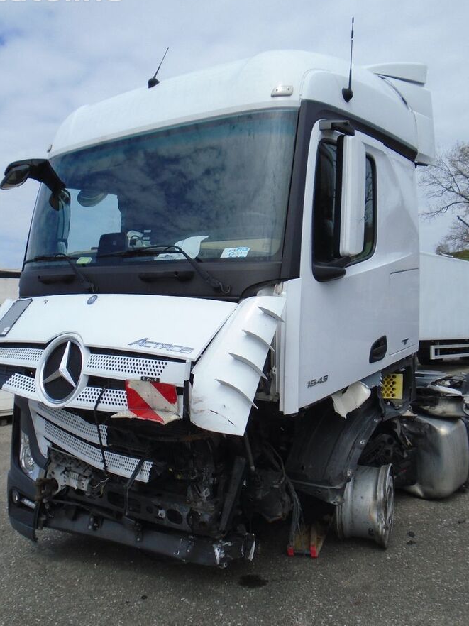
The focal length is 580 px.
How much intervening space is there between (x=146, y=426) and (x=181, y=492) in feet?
1.66

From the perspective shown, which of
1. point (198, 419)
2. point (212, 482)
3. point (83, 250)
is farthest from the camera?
point (83, 250)

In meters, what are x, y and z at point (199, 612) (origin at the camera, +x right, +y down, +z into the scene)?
(-0.19, 1.62, 3.14)

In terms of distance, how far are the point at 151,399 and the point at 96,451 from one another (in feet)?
2.91

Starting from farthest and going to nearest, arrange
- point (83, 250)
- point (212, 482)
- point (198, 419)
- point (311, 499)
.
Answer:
point (311, 499) → point (83, 250) → point (212, 482) → point (198, 419)

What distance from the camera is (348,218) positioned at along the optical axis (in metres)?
3.04

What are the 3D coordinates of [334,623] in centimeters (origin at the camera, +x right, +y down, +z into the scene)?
(52, 162, 304)

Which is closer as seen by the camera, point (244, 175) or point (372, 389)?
point (244, 175)

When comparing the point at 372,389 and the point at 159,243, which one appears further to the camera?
the point at 372,389

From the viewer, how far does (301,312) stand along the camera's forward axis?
291 centimetres

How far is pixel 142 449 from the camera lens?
298 cm

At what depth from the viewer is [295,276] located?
9.51 ft

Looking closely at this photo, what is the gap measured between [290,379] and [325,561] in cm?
161

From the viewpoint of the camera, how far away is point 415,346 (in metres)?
4.77

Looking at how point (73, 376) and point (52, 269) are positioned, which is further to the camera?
point (52, 269)

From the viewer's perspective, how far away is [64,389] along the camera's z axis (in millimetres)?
2769

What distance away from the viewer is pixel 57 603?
3229 millimetres

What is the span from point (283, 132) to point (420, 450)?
123 inches

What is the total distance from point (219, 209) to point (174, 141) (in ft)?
1.97

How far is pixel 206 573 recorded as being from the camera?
357 cm

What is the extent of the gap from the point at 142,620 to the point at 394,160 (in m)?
3.32

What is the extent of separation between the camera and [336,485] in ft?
11.1

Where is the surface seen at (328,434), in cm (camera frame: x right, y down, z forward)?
(59, 76, 365)
